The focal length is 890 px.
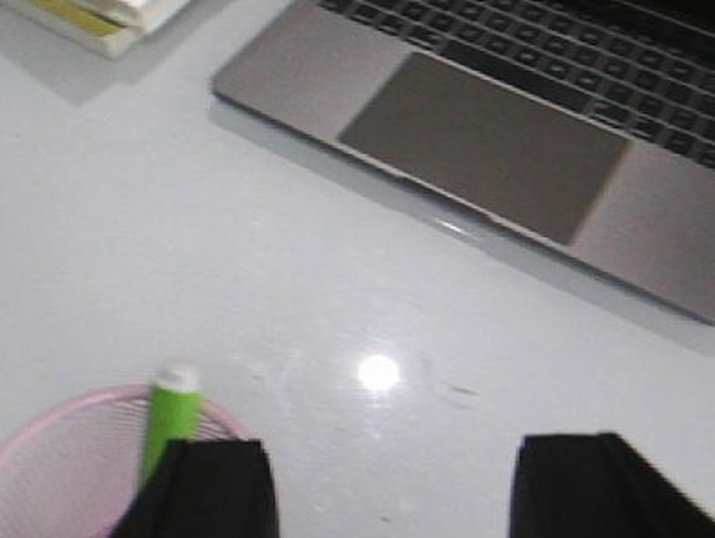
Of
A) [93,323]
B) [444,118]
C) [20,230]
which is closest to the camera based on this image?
[93,323]

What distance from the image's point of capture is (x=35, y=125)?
486mm

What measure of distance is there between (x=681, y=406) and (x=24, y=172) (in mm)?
343

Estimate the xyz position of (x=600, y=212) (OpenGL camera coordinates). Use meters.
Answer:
(0.123, 0.029, -0.451)

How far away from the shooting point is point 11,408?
390 millimetres

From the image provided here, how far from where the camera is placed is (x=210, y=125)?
49.0 centimetres

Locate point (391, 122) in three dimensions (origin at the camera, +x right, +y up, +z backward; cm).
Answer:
(1.9, 8.0, -48.3)

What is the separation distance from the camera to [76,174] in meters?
0.467

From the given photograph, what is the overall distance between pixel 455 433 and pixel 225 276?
0.440 feet

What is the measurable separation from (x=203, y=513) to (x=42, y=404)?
1.055 feet

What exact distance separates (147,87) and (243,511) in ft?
1.454

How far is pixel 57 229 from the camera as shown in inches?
17.55

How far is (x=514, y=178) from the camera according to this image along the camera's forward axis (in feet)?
1.518

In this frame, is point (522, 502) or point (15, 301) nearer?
point (522, 502)

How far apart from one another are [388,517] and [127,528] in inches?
11.24

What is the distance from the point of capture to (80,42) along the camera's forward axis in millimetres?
520

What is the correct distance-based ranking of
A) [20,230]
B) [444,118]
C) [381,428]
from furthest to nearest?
[444,118] > [20,230] > [381,428]

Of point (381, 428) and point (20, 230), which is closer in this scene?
point (381, 428)

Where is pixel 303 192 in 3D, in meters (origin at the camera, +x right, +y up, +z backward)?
(-0.028, 0.040, -0.464)

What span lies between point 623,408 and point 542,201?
114 mm

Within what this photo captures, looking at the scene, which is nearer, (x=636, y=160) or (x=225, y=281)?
(x=225, y=281)

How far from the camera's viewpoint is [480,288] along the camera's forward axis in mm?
432

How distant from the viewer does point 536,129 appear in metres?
0.483
